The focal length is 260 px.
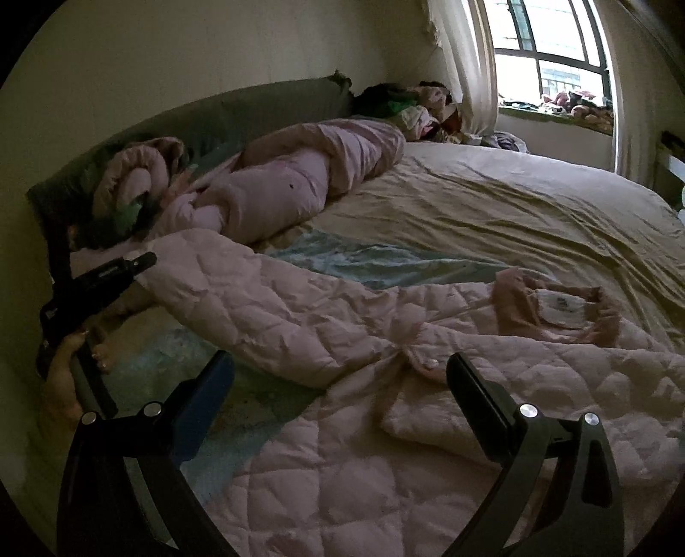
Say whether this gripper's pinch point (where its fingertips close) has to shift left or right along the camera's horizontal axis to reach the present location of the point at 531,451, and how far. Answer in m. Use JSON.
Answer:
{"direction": "right", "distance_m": 0.052}

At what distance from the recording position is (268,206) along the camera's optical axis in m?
0.674

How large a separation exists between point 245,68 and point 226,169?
3.709ft

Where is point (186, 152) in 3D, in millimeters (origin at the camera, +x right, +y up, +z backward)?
(-508, 424, -680)

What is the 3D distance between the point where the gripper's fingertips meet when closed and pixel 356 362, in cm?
19.8

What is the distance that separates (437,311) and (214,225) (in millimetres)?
563

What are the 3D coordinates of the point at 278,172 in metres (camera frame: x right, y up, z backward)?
(-0.178, 0.310, -0.692)

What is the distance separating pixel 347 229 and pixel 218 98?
1.205 m

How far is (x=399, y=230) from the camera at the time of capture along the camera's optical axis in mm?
622

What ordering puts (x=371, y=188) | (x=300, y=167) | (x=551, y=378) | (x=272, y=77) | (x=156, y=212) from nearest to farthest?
(x=551, y=378) < (x=156, y=212) < (x=300, y=167) < (x=371, y=188) < (x=272, y=77)

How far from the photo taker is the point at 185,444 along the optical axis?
0.063 metres

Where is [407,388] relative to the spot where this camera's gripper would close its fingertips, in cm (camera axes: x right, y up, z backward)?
(7.1, -7.9, -13.1)

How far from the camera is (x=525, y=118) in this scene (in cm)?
163.3

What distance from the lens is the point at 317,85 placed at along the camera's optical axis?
150.5 centimetres

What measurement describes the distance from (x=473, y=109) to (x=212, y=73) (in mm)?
2068

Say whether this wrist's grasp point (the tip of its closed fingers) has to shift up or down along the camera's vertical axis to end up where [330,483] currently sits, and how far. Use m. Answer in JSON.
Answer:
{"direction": "down", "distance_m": 0.159}

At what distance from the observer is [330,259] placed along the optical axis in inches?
23.02

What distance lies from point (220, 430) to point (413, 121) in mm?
1899

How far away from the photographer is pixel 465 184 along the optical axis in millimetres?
795

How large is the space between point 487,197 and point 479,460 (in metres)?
0.736

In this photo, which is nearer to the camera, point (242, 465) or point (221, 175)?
point (242, 465)

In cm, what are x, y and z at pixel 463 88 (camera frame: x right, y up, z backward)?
(109.0, 171.3, -167.7)

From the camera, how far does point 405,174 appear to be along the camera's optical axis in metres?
0.986

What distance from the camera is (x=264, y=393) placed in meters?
0.335

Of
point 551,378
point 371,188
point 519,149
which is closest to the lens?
point 551,378

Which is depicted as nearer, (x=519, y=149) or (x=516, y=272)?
(x=516, y=272)

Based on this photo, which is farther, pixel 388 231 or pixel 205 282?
pixel 388 231
